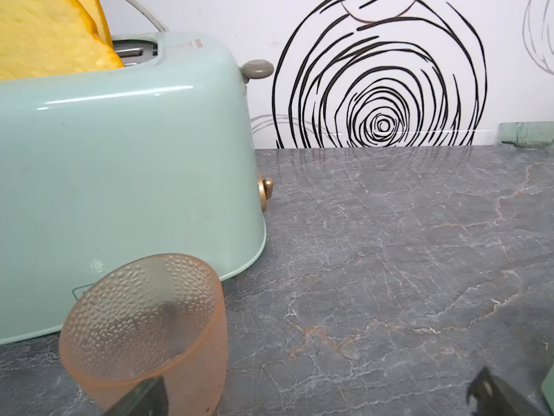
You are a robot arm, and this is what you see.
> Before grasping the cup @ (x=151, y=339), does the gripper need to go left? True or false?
True
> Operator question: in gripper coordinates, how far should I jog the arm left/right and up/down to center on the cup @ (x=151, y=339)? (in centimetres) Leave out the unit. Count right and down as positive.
(-10.7, 8.0)
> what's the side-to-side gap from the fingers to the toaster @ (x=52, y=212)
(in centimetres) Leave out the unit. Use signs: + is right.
-15.1
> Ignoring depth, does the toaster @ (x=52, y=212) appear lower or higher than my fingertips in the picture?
Higher
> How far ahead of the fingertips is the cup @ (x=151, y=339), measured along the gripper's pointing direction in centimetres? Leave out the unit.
9.0
